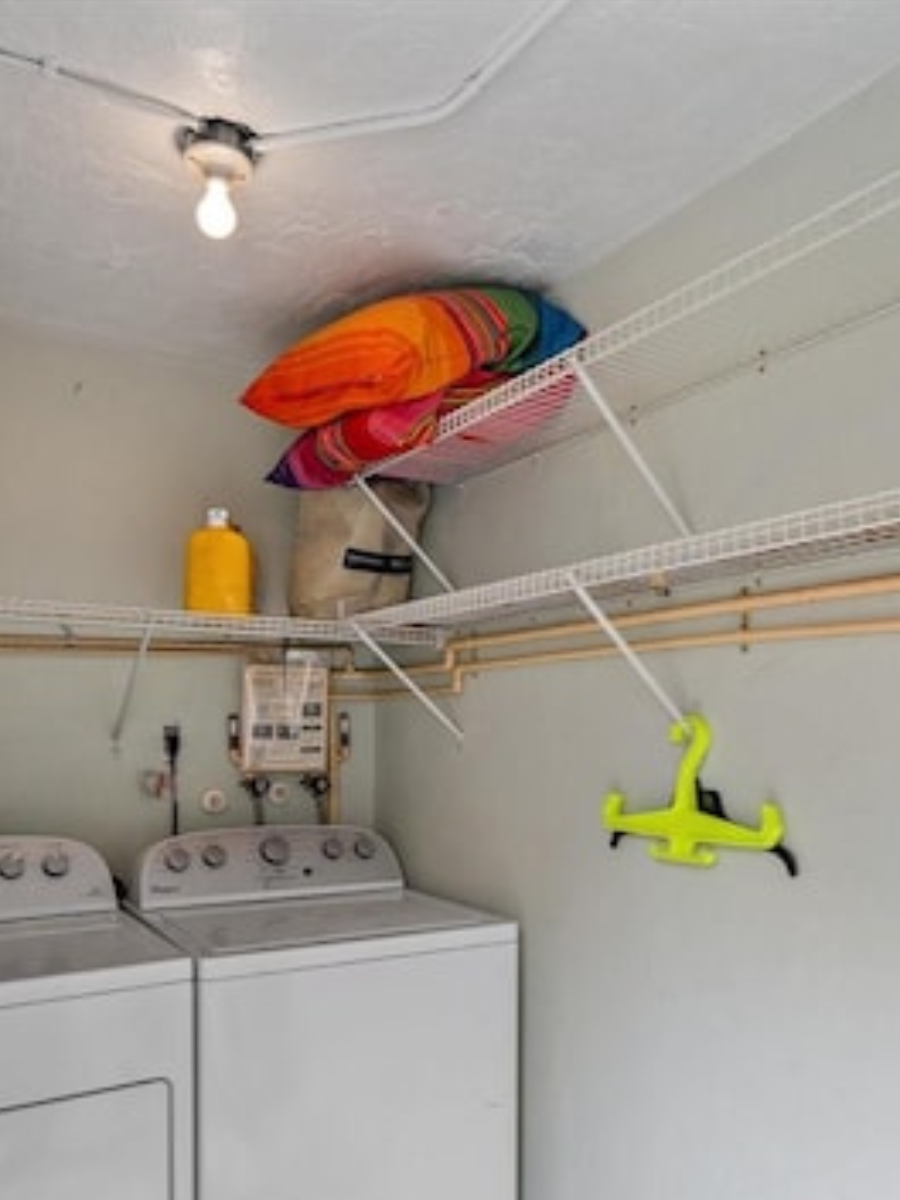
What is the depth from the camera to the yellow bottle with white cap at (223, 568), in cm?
251.6
